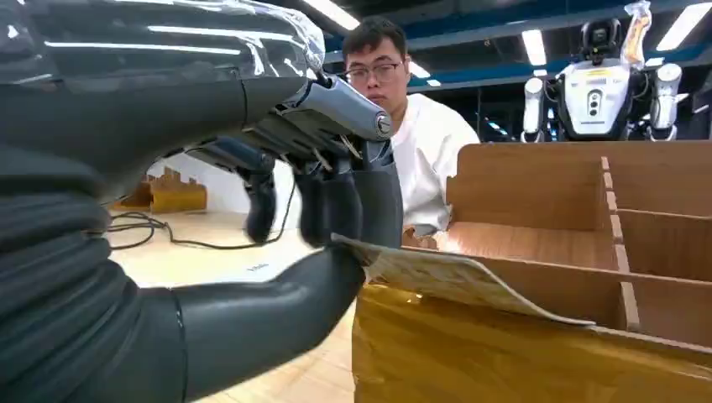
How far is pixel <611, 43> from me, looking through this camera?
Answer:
1787 mm.
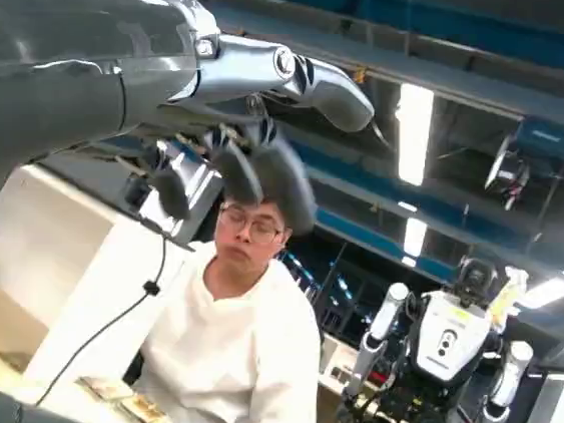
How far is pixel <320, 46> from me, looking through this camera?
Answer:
2755 mm.
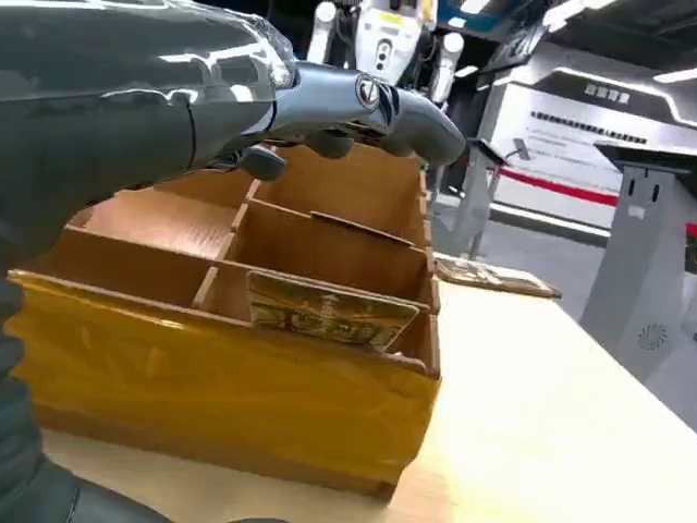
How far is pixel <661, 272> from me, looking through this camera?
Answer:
1247 mm.
